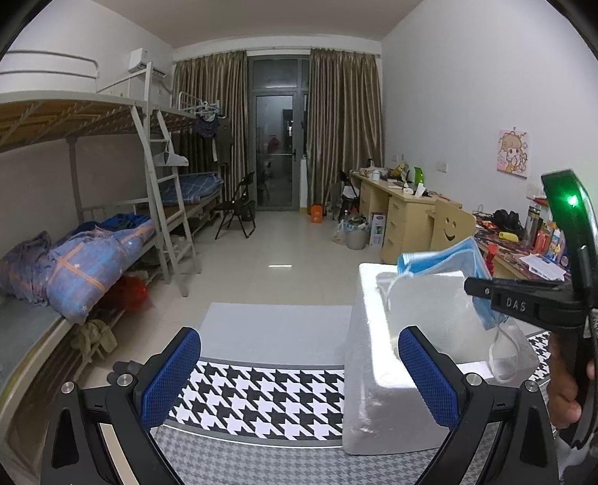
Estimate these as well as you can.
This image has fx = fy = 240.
Of pixel (262,338) and pixel (103,193), which has the smaller depth? pixel (262,338)
Give me the range from the camera to pixel (358,240). [meters] A rough figure will do. Leave out the unit. 2.5
How far does the camera sit from pixel (190,139) in meters? A rough figure will do. Leave out the unit. 3.3
Ranking pixel (456,251) and pixel (350,238) by distance from the camera, which comes out farther? pixel (350,238)
What is the true 3D distance from pixel (157,422) to pixel (350,238) in meters? A rough figure will do. Leave out the unit. 2.5
